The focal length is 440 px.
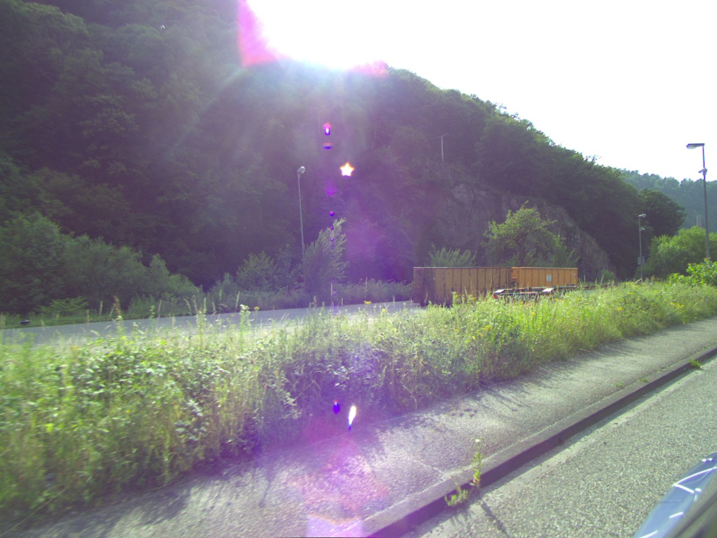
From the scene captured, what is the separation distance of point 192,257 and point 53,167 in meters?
27.9

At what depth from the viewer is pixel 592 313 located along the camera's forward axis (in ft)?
32.6

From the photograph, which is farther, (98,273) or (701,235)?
(701,235)

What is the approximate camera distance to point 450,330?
7.10 m

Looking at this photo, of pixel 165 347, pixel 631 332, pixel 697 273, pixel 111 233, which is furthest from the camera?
pixel 111 233

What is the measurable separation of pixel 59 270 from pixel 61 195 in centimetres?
4505

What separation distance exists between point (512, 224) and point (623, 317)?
34.1 metres

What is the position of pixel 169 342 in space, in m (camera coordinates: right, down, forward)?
(-5.64, 2.11, 12.96)

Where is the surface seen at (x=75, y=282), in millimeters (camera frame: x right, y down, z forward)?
(-17392, 773, 26236)

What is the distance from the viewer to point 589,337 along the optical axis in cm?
829

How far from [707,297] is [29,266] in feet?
105

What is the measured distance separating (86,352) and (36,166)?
77.2 m

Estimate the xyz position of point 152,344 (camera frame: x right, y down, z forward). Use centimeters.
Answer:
(-596, 210, 1251)

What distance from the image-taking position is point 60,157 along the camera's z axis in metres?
71.7

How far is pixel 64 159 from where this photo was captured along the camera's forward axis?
71884 mm

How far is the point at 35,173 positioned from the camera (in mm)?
58127

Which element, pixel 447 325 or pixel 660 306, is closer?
pixel 447 325

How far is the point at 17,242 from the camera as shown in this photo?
2518 centimetres

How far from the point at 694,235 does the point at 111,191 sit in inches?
3090

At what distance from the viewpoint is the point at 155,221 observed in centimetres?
7569

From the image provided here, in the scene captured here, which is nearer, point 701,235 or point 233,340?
point 233,340

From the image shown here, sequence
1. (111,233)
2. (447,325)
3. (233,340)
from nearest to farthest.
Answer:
(447,325) → (233,340) → (111,233)

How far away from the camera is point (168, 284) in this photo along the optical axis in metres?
31.7
